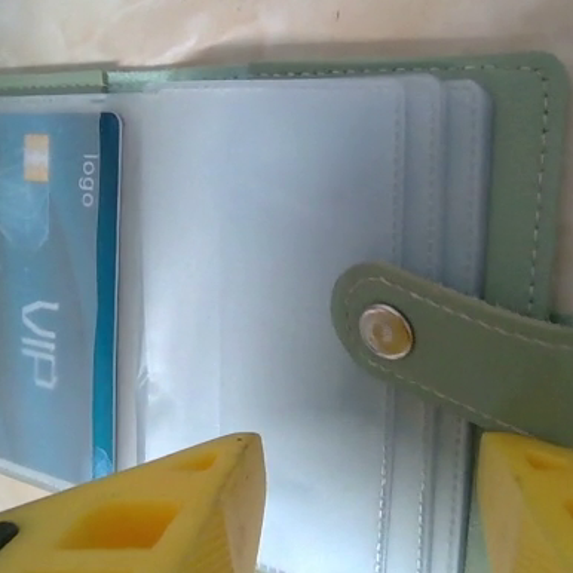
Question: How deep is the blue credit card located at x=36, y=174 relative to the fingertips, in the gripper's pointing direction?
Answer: Approx. 6.1 cm

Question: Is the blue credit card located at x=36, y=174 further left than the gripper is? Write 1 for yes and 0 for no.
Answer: 1

